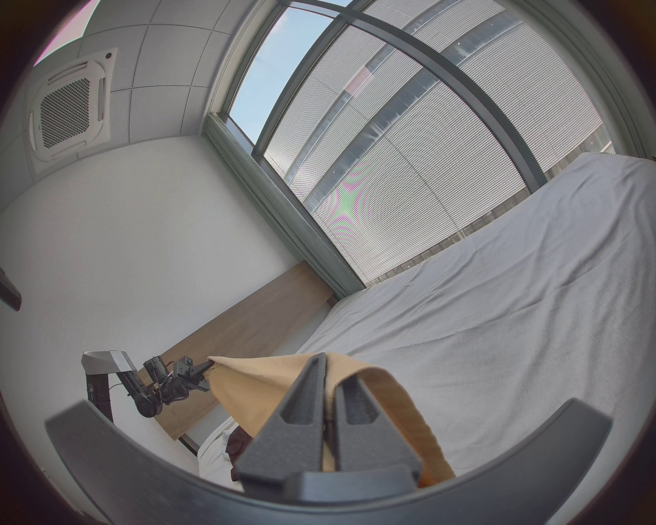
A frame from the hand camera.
Query: Looking at this photo, would you say pixel (244, 138) is nearer to the camera than pixel (367, 307)?
Result: Nope
Query: So how far away from us is pixel (286, 213) in this picture? A rough figure will do.
Result: The z-distance from the camera to pixel (286, 213) is 1.4 meters.
Query: Is distance camera to pixel (248, 209) smaller than 1 meter?
Result: Nope
Query: Find the distance between pixel (258, 315) and the camera. A rough figure will do.
Result: Pixel (258, 315) lies at roughly 1.1 meters from the camera.
Query: What is the distance between the camera and pixel (229, 248)? A rough figure will do.
Result: The camera is separated from pixel (229, 248) by 1.3 meters.
Query: Depth of pixel (197, 385) from the viewer? A rough figure will do.
Result: The depth of pixel (197, 385) is 0.3 meters.
